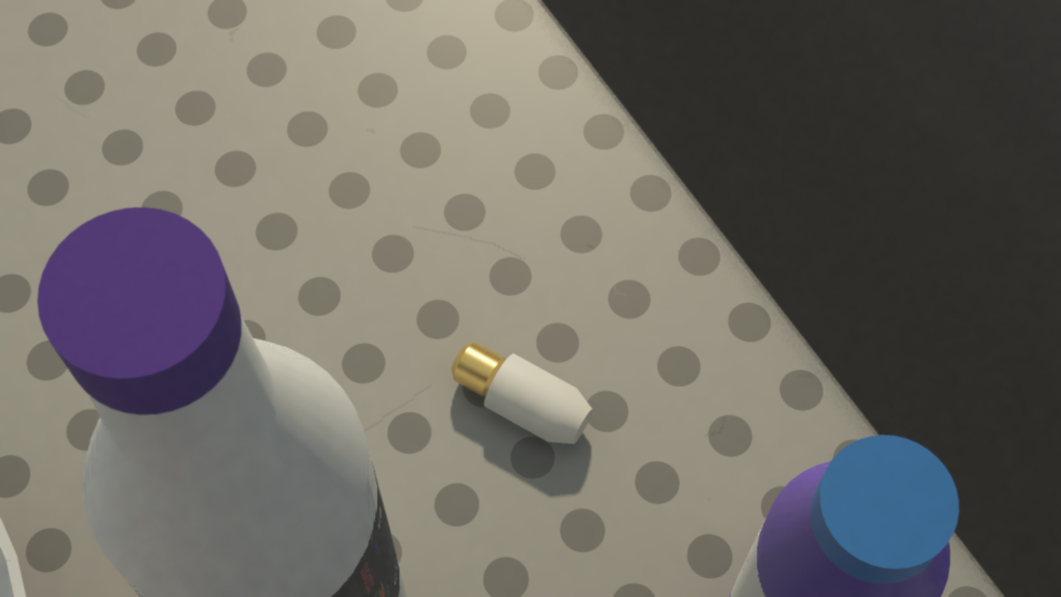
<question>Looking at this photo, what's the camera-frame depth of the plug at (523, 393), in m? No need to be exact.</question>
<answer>approx. 0.49 m</answer>
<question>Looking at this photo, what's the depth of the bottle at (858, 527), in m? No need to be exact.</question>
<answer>approx. 0.36 m</answer>
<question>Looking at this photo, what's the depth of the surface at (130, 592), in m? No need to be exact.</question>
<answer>approx. 0.48 m</answer>
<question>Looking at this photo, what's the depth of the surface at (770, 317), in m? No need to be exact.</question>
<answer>approx. 0.52 m</answer>
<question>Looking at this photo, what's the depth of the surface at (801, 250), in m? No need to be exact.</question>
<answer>approx. 0.77 m</answer>
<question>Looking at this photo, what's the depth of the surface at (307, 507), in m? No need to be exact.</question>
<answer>approx. 0.33 m</answer>
